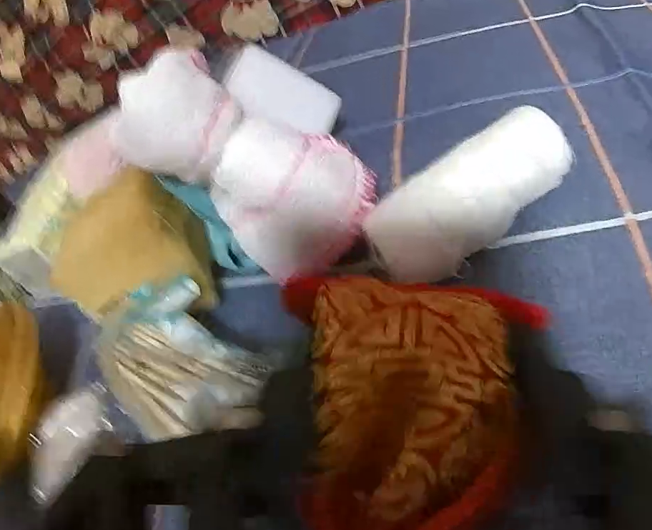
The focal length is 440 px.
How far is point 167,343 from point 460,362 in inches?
4.07

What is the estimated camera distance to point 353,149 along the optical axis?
21.4 cm

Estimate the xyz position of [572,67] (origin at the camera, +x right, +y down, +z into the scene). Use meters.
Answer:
(0.124, -0.102, 0.184)

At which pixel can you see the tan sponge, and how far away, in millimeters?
(131, 244), 182 millimeters

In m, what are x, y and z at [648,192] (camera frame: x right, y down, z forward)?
(0.113, -0.024, 0.124)

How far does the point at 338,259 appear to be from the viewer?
0.168 meters

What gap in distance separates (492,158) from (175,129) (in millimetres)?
106

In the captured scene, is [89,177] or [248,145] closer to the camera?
[248,145]

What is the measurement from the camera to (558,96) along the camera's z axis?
0.174 metres

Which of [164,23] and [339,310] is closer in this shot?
[339,310]

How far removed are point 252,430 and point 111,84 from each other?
497 millimetres

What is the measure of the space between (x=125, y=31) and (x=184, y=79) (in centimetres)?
35.5

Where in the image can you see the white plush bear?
(245, 165)

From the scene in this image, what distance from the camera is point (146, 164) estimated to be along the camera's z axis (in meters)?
0.150

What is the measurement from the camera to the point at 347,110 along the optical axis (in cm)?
24.2

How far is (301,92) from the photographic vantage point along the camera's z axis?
190 millimetres

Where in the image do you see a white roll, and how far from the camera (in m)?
(474, 194), 0.129 m

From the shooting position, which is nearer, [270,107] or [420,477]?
[420,477]

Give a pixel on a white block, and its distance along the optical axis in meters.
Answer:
(288, 94), 0.186 meters

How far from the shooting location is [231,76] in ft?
0.574

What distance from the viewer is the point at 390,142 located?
20.4cm
